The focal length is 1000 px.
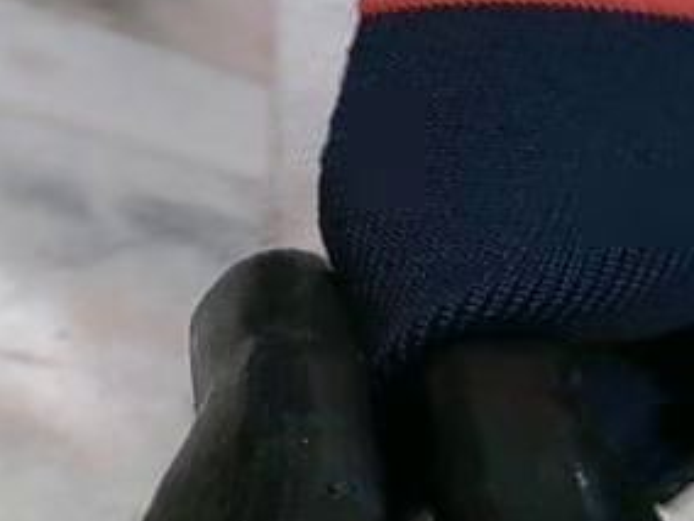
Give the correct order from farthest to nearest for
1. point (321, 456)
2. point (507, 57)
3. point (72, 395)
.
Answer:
point (72, 395) > point (507, 57) > point (321, 456)

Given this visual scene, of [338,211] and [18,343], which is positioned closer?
[338,211]

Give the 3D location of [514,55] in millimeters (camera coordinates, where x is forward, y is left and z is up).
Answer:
(86, -14, 18)

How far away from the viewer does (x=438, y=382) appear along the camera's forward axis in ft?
0.24

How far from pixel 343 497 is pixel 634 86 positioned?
0.04 meters

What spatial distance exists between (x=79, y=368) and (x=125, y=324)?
0.05 m

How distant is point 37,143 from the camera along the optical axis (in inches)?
32.48

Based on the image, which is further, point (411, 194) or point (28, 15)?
point (28, 15)

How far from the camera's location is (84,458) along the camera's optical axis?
0.72 meters

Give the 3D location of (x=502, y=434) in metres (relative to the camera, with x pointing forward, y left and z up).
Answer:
(0.067, -0.010, -0.011)

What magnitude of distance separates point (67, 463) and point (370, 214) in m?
0.68

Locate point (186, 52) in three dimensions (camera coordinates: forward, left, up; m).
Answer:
(0.920, 0.152, 0.195)

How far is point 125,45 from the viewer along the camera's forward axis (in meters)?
0.90

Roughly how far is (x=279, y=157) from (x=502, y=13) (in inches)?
32.25

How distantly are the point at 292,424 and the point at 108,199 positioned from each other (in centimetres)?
78.5

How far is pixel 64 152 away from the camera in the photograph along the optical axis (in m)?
0.83

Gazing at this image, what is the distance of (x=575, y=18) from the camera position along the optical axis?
86 millimetres

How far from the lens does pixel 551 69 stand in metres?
0.09

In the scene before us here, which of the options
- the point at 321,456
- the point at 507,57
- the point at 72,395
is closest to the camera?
the point at 321,456

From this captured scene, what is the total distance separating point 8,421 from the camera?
28.15 inches

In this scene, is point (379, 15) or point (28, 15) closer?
point (379, 15)

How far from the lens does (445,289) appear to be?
76mm
